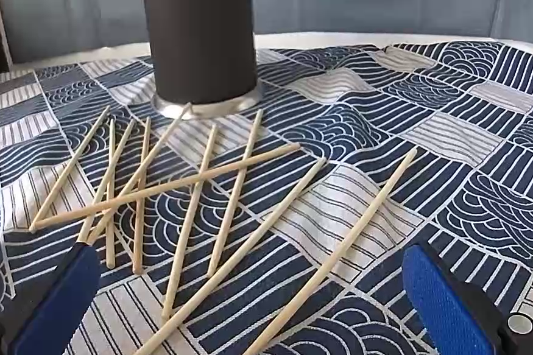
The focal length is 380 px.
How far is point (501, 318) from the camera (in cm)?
6.5
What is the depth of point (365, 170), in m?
0.25
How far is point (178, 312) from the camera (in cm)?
16.0
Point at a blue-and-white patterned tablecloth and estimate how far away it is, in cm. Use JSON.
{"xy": [522, 175], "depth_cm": 22.8}
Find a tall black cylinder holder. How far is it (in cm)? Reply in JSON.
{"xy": [199, 19], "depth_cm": 31.4}
